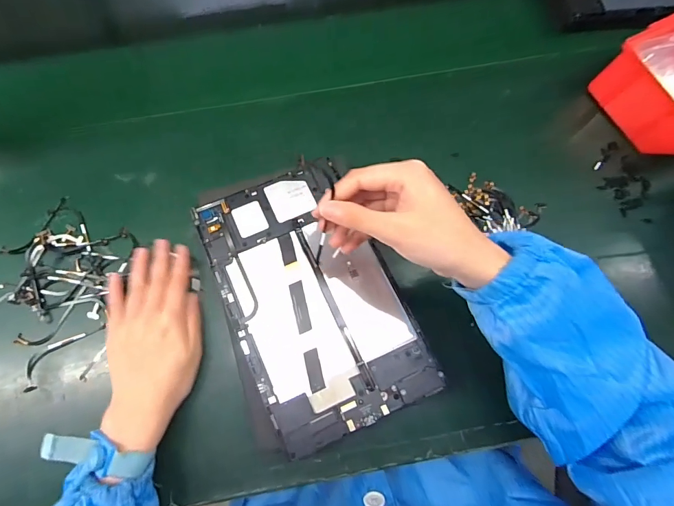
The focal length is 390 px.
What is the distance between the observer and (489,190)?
0.430m

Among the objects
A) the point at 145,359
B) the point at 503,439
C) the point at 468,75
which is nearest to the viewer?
the point at 145,359

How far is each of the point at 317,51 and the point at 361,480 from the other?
505mm

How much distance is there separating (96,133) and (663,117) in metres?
0.599

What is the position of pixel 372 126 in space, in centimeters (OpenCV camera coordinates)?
(3.9, -14.9, 45.8)

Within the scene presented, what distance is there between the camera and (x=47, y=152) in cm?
40.1

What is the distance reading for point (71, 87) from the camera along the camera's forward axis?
0.450 metres

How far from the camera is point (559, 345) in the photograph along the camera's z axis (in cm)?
27.0

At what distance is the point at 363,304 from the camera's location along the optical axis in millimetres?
436

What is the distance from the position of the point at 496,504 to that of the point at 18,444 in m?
0.430

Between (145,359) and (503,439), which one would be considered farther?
(503,439)

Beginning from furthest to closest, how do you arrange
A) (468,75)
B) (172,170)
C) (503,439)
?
(468,75)
(172,170)
(503,439)

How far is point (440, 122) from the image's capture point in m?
0.465

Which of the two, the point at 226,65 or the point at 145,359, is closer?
the point at 145,359

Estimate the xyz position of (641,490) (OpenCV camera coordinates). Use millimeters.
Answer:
(198, 156, 275)

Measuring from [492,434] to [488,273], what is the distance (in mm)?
174

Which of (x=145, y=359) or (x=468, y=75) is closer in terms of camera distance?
(x=145, y=359)

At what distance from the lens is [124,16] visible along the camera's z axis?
2.997 feet

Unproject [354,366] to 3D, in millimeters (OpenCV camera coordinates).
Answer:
(14, 100, 340)

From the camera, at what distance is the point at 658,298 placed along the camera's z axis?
444 mm

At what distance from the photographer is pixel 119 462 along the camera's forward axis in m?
0.276

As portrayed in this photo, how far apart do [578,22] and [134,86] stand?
21.46 inches

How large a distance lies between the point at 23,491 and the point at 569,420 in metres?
0.441
